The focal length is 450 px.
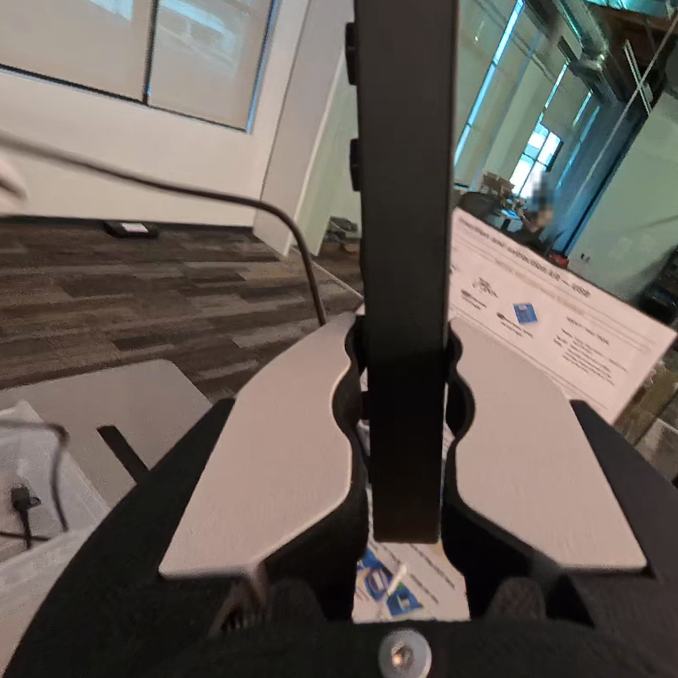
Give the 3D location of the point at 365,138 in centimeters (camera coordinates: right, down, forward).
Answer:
(0.7, -4.0, 9.1)

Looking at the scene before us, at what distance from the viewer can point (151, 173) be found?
308.5cm

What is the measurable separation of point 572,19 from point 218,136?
3.747 meters

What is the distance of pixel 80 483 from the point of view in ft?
1.835

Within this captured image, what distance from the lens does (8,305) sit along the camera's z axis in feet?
7.037

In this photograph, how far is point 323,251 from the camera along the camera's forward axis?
160.91 inches

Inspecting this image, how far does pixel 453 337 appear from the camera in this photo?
115 mm

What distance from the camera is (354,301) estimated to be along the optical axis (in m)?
3.354

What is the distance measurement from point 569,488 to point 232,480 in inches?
2.25

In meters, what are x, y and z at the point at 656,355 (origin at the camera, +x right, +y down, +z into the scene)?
(0.311, 0.016, 0.390)

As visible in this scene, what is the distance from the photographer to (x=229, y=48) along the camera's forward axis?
3.045m

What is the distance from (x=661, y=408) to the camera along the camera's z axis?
3076 millimetres

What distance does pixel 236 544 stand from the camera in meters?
0.069

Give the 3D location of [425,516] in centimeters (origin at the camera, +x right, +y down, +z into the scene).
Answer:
(2.7, 5.3, 12.9)
